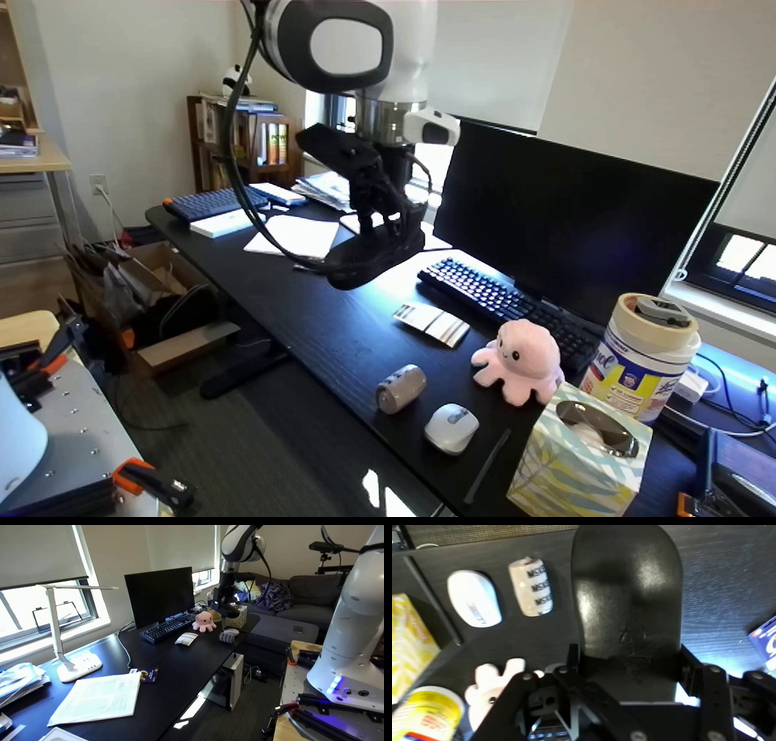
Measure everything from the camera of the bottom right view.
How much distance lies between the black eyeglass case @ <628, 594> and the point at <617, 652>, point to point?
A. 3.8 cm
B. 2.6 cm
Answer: A
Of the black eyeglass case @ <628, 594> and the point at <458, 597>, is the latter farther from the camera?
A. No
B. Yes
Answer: B
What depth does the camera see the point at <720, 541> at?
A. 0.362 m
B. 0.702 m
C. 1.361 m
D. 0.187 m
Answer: A
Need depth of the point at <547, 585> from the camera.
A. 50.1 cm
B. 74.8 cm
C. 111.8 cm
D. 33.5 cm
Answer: D
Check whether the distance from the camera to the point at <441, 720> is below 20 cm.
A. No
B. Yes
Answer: A
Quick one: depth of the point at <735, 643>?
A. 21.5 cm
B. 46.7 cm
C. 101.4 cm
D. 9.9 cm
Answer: B
